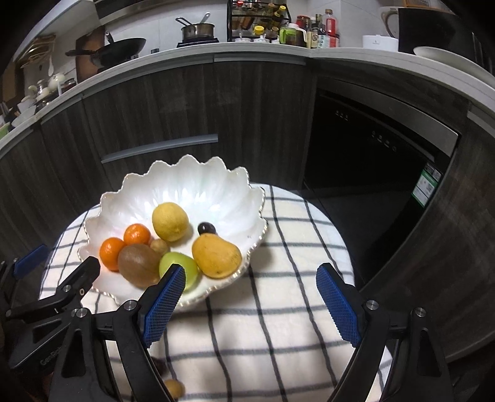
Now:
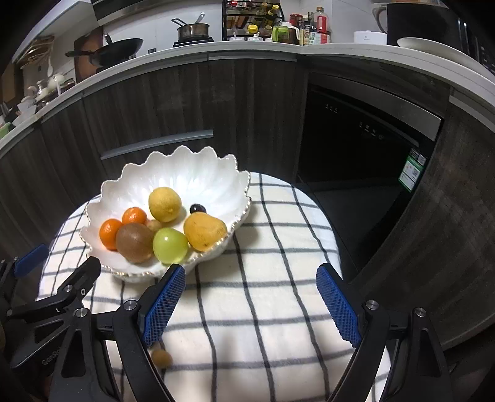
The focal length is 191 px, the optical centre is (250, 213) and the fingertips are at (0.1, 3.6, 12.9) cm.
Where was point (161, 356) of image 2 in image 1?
[174, 387]
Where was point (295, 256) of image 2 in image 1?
[311, 279]
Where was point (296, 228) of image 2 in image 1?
[311, 248]
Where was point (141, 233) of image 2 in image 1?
[146, 257]
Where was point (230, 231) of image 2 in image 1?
[247, 260]
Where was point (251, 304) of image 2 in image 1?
[266, 332]
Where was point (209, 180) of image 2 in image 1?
[217, 195]
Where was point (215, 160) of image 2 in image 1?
[224, 172]
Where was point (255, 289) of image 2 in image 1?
[270, 316]
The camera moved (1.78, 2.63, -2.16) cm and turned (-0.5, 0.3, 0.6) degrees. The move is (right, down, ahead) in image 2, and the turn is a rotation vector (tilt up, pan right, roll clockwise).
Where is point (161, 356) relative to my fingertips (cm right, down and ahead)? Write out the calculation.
Match in image 1: (174, 387)
Lens distortion: too large to triangulate
Estimated depth ≈ 15.2 cm
Right of the camera ≈ -10.0 cm
Down from the camera ≈ 16.2 cm
Offset = (right, down, depth) − fingertips = (-10.0, 16.2, 15.2) − (0.1, 3.6, 12.9) = (-10.1, 12.6, 2.3) cm
Between the fingers? no
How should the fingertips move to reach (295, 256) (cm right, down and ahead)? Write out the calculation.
Match in image 1: (311, 279)
Lens distortion: too large to triangulate
Estimated depth ≈ 26.4 cm
Right of the camera ≈ 6.5 cm
Down from the camera ≈ 6.2 cm
Offset = (right, down, depth) − fingertips = (6.5, 6.2, 26.4) − (0.1, 3.6, 12.9) = (6.4, 2.6, 13.5) cm
Between the fingers? no
